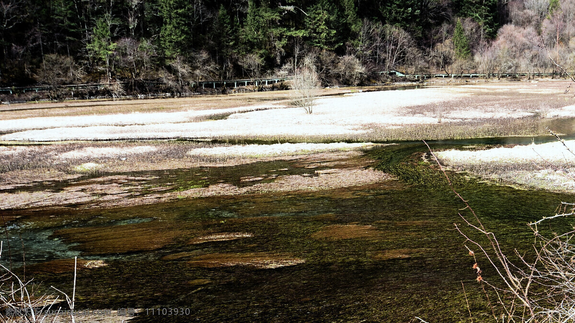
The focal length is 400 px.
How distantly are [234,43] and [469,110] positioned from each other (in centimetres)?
5559

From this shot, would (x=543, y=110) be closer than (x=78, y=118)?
Yes

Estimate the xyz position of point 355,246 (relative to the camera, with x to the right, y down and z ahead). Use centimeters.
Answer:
(139, 174, 828)

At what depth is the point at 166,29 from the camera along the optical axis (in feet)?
232

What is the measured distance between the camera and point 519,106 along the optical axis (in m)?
34.1

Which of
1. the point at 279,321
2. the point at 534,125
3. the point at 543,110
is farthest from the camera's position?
the point at 543,110

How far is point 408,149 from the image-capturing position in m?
19.8

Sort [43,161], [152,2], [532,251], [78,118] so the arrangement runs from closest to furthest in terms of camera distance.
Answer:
[532,251], [43,161], [78,118], [152,2]

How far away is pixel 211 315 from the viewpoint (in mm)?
5895

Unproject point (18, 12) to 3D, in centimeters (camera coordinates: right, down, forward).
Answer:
(-4522, -2509, 6794)

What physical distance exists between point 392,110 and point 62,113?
109 feet

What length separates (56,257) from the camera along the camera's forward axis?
27.5 feet

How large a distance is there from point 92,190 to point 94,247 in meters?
6.43

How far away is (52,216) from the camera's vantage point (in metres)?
11.7

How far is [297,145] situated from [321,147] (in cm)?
134

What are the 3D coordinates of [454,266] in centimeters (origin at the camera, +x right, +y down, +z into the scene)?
(292, 184, 710)

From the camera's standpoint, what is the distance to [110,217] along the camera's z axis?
1130 centimetres

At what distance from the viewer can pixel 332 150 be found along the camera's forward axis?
20.3 meters

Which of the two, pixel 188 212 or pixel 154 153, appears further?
pixel 154 153

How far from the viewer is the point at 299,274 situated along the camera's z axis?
23.5 ft

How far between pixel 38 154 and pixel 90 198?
1035 cm

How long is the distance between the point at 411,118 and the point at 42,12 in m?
67.6

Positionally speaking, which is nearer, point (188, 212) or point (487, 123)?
point (188, 212)
